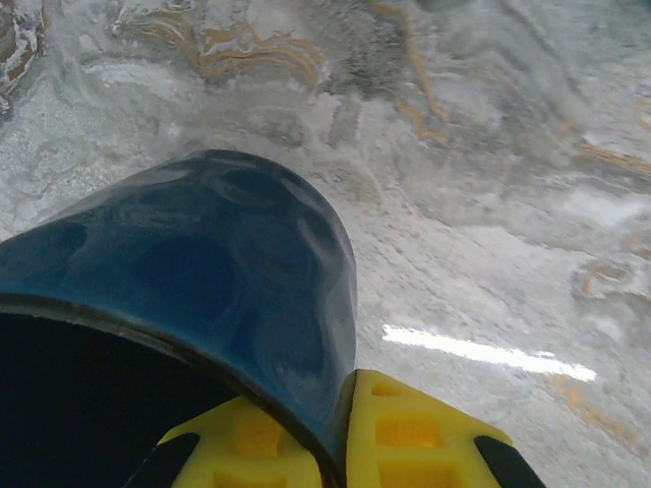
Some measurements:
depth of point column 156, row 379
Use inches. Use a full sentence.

Measured from the camera, point column 156, row 379 is 4.6 in away.

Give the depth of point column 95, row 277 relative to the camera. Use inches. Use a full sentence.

Measured from the camera, point column 95, row 277 is 2.2 in away.

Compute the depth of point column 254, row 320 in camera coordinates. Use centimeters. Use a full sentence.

In camera coordinates, point column 254, row 320 has a depth of 6.5 cm.

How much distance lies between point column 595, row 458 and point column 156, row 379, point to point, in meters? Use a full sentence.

Point column 156, row 379 lies at a distance from point column 595, row 458 of about 0.248 m.

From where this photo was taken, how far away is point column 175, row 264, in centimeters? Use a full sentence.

Point column 175, row 264 has a depth from the camera of 6.4 cm.

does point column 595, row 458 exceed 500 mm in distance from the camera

no

